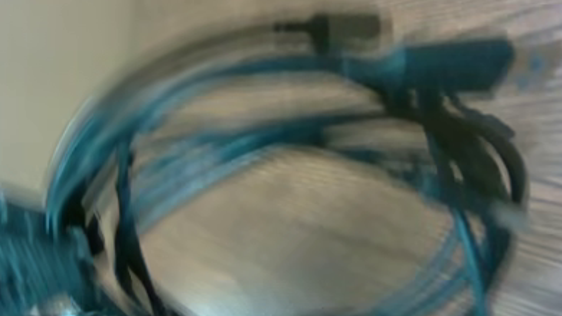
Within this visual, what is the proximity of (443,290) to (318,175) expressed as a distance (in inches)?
6.55

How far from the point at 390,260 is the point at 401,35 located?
20.0 cm

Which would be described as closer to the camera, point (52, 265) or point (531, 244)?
point (52, 265)

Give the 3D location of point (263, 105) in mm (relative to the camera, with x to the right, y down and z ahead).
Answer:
(-22, -63, 562)

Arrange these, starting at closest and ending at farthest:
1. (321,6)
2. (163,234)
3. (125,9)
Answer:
(321,6), (163,234), (125,9)

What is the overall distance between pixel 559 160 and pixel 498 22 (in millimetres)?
114

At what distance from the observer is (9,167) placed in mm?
796

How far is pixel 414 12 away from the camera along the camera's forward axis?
0.43 meters

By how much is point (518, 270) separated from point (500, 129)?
9.9 centimetres

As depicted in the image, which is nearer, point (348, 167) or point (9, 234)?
point (9, 234)

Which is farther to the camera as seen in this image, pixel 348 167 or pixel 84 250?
pixel 348 167

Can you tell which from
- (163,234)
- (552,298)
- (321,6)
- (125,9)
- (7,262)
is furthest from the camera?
(125,9)

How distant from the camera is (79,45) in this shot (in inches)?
33.75

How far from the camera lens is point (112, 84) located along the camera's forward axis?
0.91 metres

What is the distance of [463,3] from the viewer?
39.3 cm

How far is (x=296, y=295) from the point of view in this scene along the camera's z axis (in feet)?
1.59

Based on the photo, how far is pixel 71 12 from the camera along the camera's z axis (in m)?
0.84

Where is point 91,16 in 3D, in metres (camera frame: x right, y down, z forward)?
(-0.365, -0.273, 0.865)

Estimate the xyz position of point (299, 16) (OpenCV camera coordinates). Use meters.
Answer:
(0.019, -0.161, 0.542)

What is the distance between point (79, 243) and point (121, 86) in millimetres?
847

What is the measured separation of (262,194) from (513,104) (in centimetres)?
28.4

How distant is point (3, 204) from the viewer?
0.419 feet

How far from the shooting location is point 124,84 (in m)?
0.92
